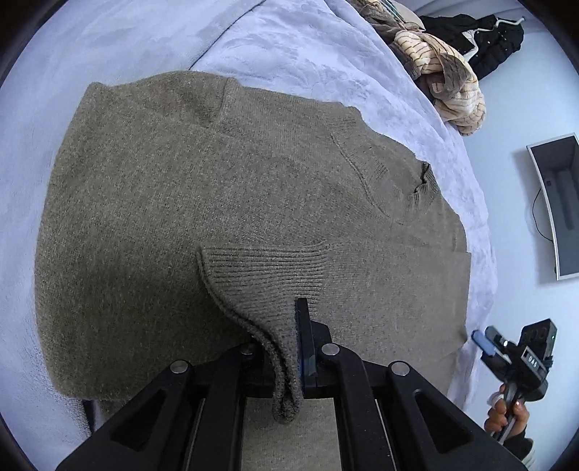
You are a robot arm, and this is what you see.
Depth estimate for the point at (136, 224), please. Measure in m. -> 0.080 m
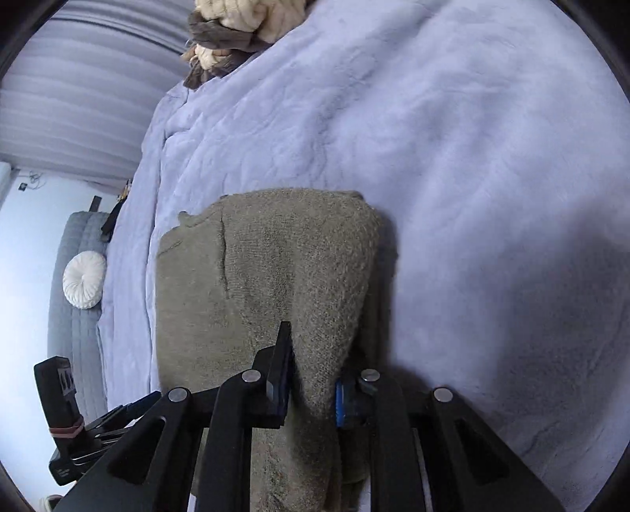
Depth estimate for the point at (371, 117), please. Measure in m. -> 0.109 m
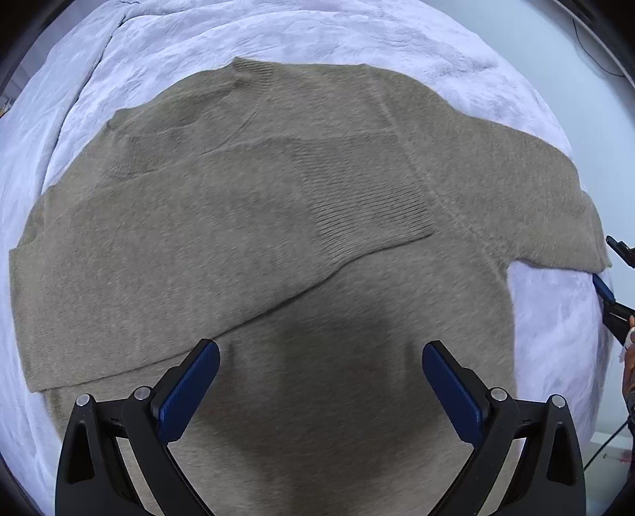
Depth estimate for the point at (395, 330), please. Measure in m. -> 0.138 m
